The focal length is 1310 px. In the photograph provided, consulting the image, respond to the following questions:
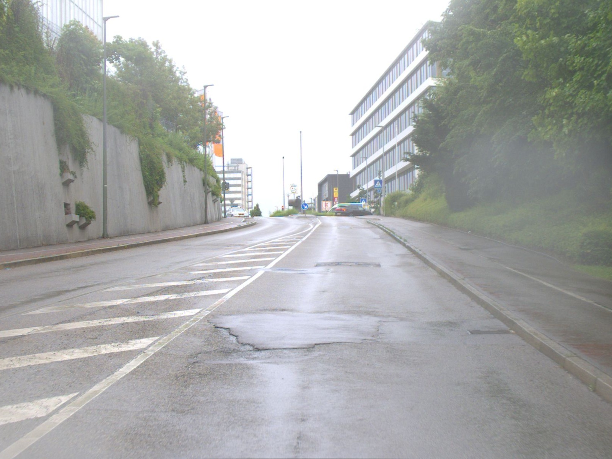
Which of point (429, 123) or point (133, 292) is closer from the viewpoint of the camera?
point (133, 292)

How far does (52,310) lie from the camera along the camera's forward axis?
58.9ft

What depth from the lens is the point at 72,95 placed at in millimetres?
44553

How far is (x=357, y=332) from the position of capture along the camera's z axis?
1470cm

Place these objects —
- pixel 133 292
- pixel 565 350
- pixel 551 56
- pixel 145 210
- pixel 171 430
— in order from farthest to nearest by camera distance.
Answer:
pixel 145 210, pixel 551 56, pixel 133 292, pixel 565 350, pixel 171 430

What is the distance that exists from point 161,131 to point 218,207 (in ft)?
59.6

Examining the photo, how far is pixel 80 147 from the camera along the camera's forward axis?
44.9 meters

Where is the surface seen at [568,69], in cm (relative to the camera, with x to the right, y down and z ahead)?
(642, -390, 3216)

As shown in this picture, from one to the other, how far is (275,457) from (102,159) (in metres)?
40.6

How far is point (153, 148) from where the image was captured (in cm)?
5692

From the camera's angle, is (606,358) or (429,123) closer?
(606,358)

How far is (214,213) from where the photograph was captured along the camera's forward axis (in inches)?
3047

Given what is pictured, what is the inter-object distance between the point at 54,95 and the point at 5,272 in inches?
664

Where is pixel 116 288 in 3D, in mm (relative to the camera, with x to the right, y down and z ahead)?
(-3190, 987, 22070)

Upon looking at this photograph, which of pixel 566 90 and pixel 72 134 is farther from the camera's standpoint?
pixel 72 134

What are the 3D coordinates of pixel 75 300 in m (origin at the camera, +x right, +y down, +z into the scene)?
(-3.37, 1.03, 19.10)

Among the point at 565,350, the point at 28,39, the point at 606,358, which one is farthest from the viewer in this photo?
the point at 28,39

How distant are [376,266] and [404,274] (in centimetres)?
299

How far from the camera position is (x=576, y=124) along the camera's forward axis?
3030 centimetres

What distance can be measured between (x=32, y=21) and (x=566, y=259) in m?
21.8

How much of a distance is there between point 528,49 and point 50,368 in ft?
84.8

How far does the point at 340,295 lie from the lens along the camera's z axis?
67.5 ft

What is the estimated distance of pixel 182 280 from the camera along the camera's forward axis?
2412cm
